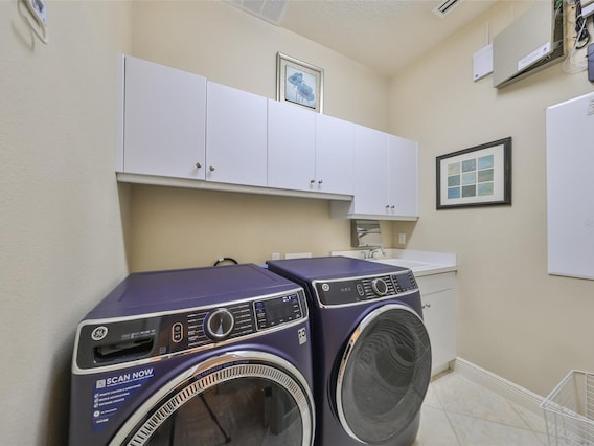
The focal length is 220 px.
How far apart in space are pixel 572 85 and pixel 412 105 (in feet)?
3.71

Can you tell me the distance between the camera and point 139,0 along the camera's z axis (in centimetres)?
137

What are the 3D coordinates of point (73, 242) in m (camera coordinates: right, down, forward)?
(-0.67, 0.06, 0.62)

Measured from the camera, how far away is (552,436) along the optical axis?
1289mm

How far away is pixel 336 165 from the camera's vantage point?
1.78m

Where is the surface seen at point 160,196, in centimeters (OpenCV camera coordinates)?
(-93, -18, 144)

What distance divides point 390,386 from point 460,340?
4.38 ft

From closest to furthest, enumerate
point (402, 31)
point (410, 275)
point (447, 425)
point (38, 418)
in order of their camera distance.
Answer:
point (38, 418) → point (410, 275) → point (447, 425) → point (402, 31)

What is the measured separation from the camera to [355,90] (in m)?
2.33

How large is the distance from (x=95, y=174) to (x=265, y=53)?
65.5 inches

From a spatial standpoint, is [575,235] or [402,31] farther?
[402,31]

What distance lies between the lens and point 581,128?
1326 mm

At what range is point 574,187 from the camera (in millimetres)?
1345

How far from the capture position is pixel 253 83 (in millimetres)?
1760

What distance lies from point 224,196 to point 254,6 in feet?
4.78

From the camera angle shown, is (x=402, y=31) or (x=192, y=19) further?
(x=402, y=31)

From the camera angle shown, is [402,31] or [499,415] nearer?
[499,415]

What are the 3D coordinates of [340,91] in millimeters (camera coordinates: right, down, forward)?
(423, -1322, 2219)

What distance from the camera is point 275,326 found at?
70cm

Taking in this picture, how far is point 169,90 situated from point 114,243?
0.87m

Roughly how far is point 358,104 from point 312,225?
4.69ft

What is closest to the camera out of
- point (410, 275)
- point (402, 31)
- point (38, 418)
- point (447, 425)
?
point (38, 418)

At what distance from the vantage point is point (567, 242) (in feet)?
4.51
